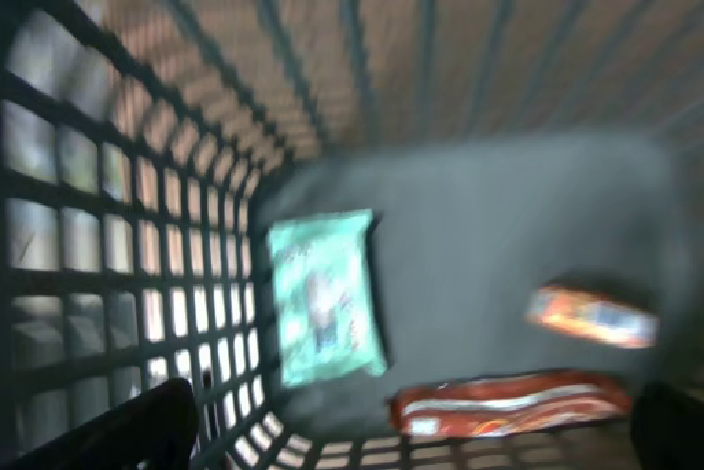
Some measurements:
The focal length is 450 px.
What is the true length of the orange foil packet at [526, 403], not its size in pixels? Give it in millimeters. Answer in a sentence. The longest visible dimension of the orange foil packet at [526, 403] is 183mm.
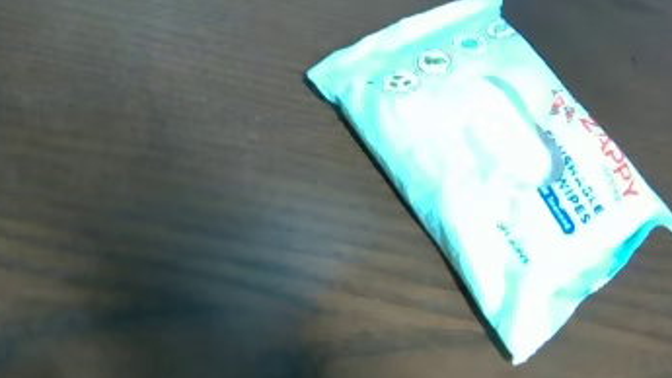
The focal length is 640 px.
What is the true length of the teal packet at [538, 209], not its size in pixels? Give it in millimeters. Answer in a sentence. The longest visible dimension of the teal packet at [538, 209] is 121mm.
